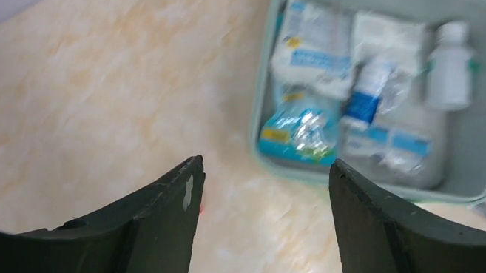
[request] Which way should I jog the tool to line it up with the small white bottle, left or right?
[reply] right
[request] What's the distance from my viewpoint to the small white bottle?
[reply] about 362 mm
